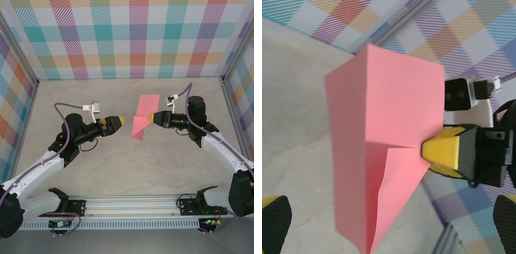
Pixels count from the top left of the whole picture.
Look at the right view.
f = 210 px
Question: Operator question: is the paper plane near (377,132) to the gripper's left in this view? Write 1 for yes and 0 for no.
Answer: 1

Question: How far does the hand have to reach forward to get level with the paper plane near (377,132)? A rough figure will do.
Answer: 10 cm

